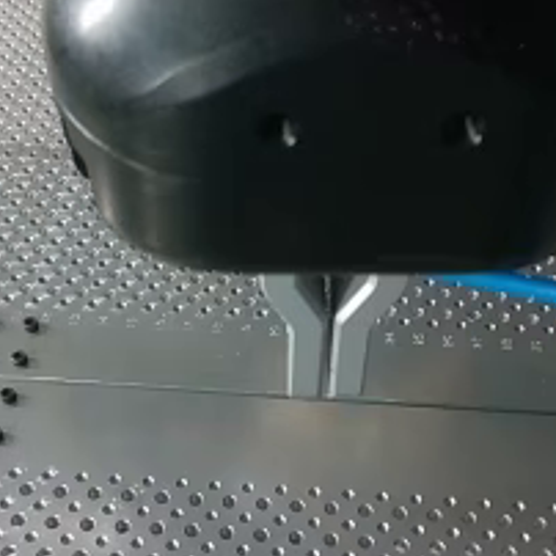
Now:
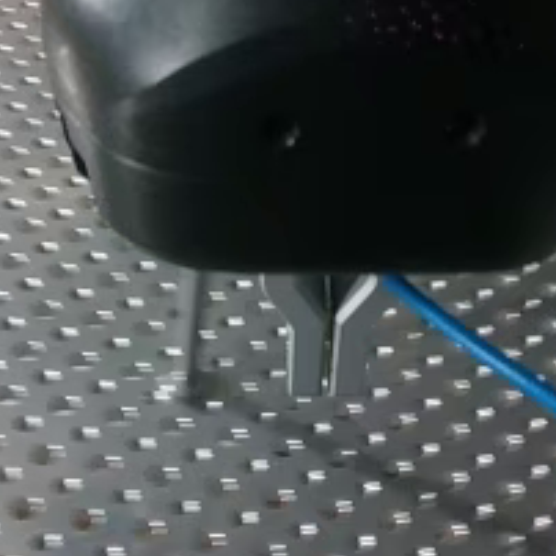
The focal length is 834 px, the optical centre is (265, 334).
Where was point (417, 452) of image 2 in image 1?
out of view
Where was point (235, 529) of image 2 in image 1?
out of view
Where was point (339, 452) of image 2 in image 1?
out of view
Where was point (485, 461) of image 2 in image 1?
out of view
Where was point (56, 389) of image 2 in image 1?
out of view
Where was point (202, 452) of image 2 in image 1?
out of view
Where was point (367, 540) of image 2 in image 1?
out of view
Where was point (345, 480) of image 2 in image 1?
out of view
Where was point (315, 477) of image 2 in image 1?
out of view
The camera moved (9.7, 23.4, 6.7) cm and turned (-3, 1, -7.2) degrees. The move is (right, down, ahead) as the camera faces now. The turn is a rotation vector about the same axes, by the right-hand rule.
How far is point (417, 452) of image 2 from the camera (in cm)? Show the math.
Same point in image 1: out of view, so can't triangulate
Depth ≈ 30.4 cm
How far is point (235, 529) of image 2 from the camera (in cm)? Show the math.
Same point in image 1: out of view, so can't triangulate
Depth ≈ 27.6 cm
